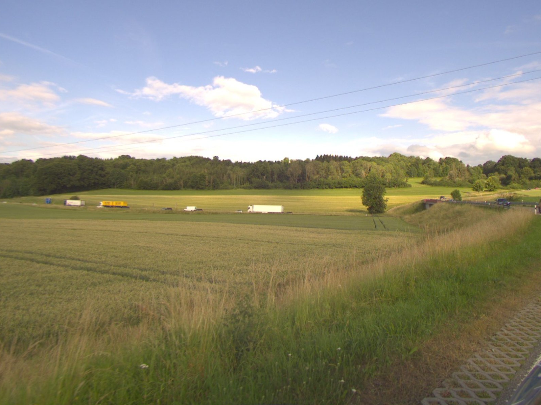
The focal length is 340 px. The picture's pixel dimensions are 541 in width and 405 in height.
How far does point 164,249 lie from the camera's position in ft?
99.0

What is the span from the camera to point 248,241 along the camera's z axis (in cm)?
3750

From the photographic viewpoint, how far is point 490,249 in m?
10.5

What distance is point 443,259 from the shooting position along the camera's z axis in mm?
9253

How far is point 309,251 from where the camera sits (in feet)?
104

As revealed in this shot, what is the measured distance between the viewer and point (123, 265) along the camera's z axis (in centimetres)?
2342

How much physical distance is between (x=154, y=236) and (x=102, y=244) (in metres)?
8.89

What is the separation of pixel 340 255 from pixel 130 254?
58.7ft

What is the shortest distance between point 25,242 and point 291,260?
84.4 feet

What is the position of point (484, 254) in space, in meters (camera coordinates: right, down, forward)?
(5.97, 1.41, 9.24)

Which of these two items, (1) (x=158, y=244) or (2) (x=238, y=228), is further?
(2) (x=238, y=228)

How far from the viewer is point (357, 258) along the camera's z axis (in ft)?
94.4

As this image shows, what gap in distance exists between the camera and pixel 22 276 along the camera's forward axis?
1863cm

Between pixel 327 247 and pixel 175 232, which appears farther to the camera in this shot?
pixel 175 232

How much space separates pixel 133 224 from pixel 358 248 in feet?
148

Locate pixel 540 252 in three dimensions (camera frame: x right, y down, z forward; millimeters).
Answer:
(7514, 1357, 9170)

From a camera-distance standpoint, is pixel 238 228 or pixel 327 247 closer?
pixel 327 247

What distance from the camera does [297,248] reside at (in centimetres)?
3377

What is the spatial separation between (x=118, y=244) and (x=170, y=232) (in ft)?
51.3

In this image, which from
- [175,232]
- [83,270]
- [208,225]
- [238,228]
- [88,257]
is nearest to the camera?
[83,270]

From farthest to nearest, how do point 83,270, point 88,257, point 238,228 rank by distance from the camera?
point 238,228
point 88,257
point 83,270

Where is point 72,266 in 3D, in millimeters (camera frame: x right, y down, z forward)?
(-13115, 4088, 22685)

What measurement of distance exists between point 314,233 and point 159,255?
1318 inches
